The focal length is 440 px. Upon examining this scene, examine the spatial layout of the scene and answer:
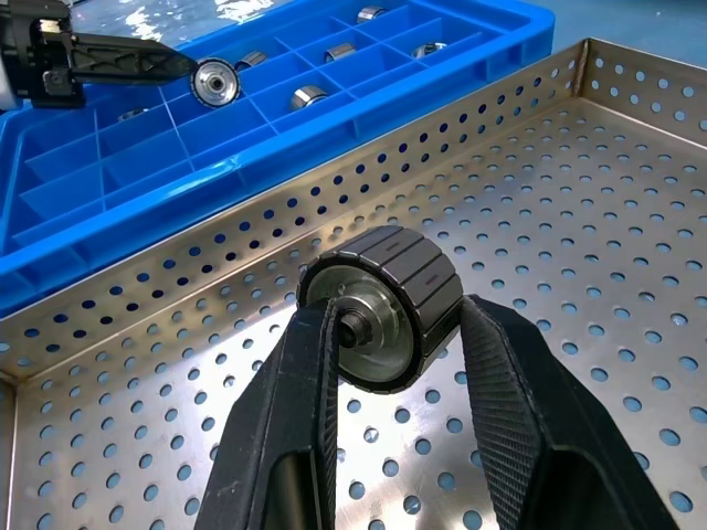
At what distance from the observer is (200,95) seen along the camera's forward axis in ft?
1.068

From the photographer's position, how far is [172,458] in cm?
19.0

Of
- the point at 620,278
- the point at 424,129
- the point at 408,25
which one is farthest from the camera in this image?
the point at 408,25

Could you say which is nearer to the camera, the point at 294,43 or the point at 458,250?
the point at 458,250

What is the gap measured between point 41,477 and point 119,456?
0.122ft

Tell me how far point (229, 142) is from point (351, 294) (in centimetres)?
21.9

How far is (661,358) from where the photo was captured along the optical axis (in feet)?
0.572

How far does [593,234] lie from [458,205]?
7.3cm

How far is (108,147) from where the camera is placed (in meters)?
0.342

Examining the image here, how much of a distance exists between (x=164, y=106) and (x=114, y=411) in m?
0.240

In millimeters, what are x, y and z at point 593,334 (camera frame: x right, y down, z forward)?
(108, 31, 189)

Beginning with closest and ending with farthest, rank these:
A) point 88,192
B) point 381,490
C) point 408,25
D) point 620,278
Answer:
point 381,490 < point 620,278 < point 88,192 < point 408,25

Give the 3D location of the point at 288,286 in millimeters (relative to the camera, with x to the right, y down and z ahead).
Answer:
(-33, 13, 244)

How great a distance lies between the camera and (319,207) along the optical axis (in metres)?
0.263

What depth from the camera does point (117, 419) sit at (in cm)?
20.8

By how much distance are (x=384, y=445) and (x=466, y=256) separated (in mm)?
107

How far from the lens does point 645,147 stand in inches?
10.35

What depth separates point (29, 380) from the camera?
23.4 centimetres

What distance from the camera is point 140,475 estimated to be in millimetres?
188

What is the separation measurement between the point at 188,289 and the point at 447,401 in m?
0.158

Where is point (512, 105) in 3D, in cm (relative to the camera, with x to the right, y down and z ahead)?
(10.9, -10.5, 28.7)

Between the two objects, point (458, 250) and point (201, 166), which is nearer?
point (458, 250)

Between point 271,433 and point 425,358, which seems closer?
point 271,433
